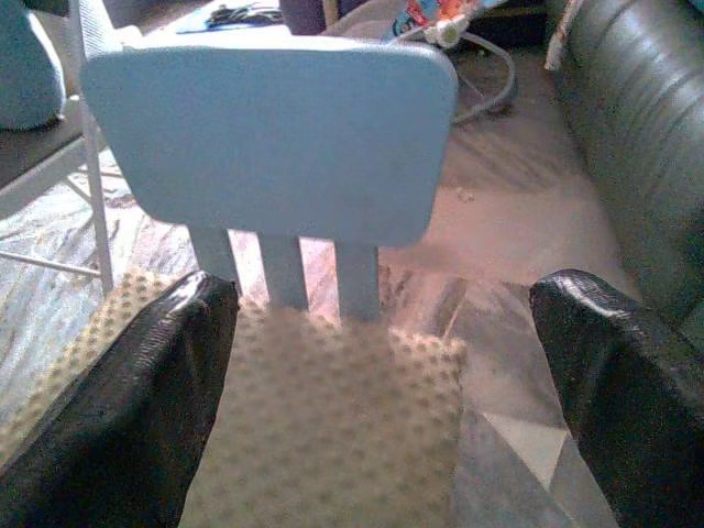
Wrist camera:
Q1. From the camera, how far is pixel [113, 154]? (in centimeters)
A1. approximately 48 cm

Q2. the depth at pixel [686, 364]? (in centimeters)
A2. approximately 6 cm

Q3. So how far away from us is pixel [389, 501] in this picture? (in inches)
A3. approximately 13 in

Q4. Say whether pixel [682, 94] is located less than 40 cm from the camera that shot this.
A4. no

